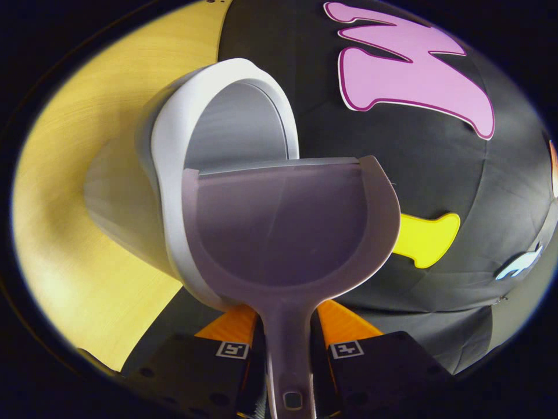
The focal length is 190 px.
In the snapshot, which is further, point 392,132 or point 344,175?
point 392,132

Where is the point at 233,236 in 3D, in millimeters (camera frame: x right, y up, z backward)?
(-41, -27, -163)

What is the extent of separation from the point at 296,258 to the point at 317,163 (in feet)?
0.339

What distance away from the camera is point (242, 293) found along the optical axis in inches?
4.98

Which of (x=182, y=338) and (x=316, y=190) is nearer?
(x=182, y=338)

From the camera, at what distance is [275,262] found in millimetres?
153

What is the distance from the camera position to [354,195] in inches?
6.49

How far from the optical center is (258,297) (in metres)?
0.124

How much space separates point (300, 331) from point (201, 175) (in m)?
0.181

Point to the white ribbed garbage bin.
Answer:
(170, 168)

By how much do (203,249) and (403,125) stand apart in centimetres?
57.9

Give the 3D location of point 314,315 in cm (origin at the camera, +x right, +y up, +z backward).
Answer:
(2.2, -7.7, -10.0)

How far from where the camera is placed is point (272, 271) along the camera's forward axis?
151mm

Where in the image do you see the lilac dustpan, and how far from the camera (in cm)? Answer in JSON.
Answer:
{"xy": [287, 227], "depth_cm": 16.3}

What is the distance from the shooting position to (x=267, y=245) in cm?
15.9

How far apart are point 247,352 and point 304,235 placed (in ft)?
0.384

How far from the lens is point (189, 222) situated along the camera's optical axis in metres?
0.159

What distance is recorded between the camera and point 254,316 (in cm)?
10.1

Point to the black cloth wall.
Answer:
[437, 168]

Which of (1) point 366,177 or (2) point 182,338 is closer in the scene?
(2) point 182,338
